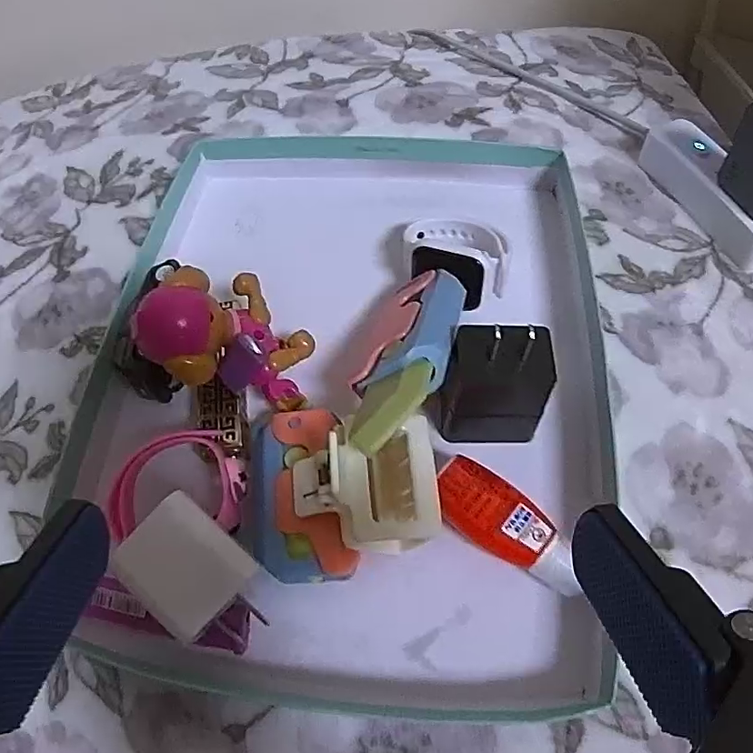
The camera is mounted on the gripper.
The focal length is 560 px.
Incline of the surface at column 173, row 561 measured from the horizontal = 12°
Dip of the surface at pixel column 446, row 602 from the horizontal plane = 0°
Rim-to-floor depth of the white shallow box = 2.1 cm
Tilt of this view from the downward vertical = 30°
